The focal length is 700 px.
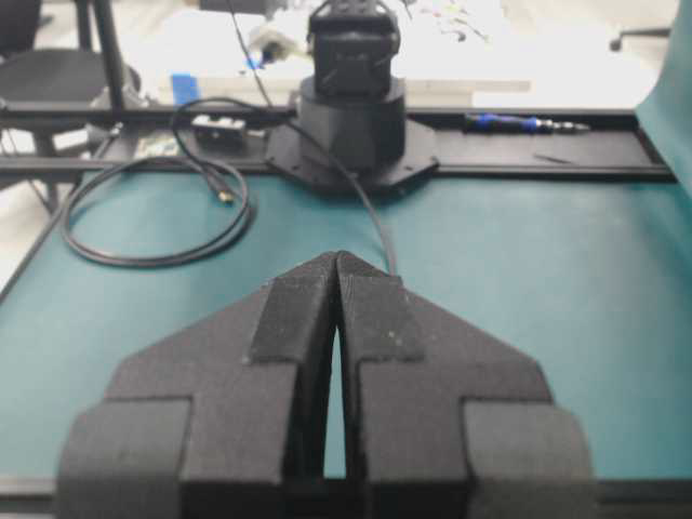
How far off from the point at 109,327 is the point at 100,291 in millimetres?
45

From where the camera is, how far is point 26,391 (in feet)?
1.524

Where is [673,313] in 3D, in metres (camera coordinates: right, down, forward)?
(0.253, 0.033, 0.535)

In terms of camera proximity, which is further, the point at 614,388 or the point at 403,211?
the point at 403,211

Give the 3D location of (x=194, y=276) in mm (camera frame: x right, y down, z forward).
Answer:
(-123, 5, 586)

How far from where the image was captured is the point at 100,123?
839mm

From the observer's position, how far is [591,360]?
496mm

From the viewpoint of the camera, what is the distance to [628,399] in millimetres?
466

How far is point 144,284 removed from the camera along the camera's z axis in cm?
57.1

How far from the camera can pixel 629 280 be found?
22.40 inches

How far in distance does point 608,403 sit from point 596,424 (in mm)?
21

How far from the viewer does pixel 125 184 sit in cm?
70.2

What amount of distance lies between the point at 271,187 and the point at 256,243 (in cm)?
10.1

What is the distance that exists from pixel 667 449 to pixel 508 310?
0.500 feet

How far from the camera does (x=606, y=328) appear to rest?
52.3cm

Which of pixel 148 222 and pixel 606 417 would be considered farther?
pixel 148 222

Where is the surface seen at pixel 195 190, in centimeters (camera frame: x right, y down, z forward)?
(-14.7, -7.9, 70.6)

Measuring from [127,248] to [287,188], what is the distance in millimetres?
176

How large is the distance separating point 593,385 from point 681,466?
0.247ft

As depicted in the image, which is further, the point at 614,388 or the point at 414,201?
the point at 414,201

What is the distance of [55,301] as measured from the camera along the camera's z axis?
541 mm
